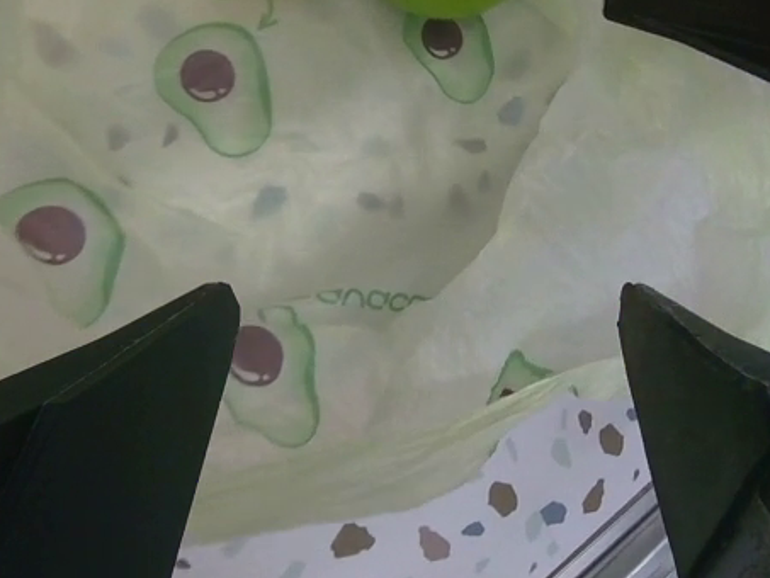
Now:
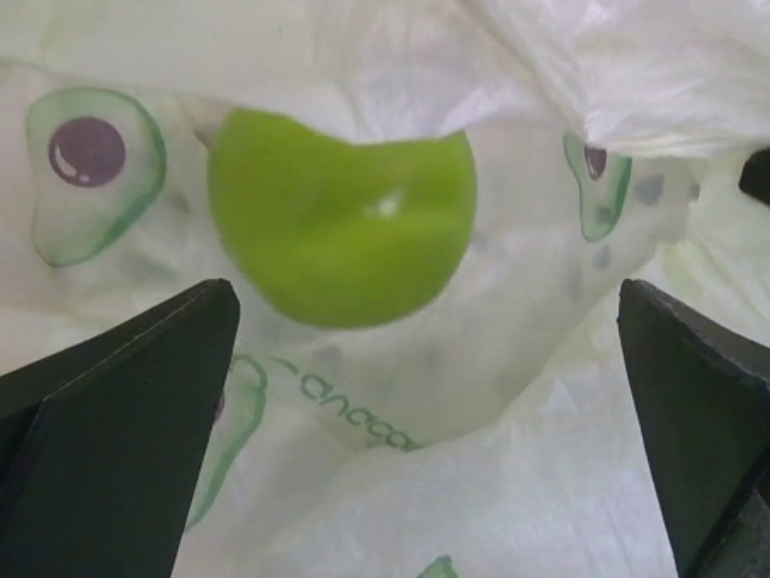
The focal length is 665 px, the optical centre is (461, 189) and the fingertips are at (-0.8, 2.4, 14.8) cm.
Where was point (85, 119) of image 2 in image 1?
[42, 209]
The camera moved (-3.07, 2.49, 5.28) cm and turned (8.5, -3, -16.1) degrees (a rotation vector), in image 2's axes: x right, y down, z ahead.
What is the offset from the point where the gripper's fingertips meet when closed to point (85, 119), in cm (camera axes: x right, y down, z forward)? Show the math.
Same point in image 1: (42, 209)
Lens distortion: small
Without the rotation = (42, 209) rotated by (-8.5, 3, 16.1) degrees = (85, 196)
Parallax in y = 196 − 119 = 77 px
Pixels from centre = 196 − 189 = 7 px
Depth = (focal length × move down − pixels from centre × move ahead) / parallax = (665 × 2.49 − 7 × 5.28) / 77 = (1655.85 − 36.96) / 77 = 1618.89 / 77 = 21.0 cm
Right of the camera = (x − centre x) × depth / focal length = (85 − 461) × 21.0 / 665 = -11.9 cm
Down from the camera = (y − centre y) × depth / focal length = (119 − 189) × 21.0 / 665 = -2.2 cm
From the fingertips = (right, down, depth) − fingertips = (-11.9, -2.2, 21.0) − (-0.8, 2.4, 14.8) = (-11.1, -4.6, 6.2) cm
Would closing now pinch that exact spot? no
